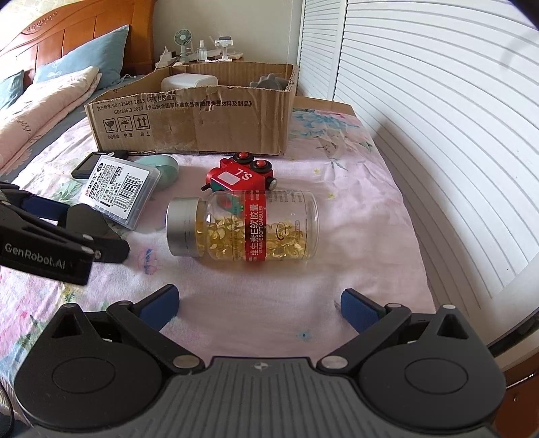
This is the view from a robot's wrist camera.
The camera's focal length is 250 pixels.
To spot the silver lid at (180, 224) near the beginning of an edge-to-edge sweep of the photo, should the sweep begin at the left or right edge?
Left.

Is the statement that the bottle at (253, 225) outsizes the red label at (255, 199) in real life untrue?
No.

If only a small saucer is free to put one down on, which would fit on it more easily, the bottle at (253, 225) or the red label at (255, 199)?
The red label.

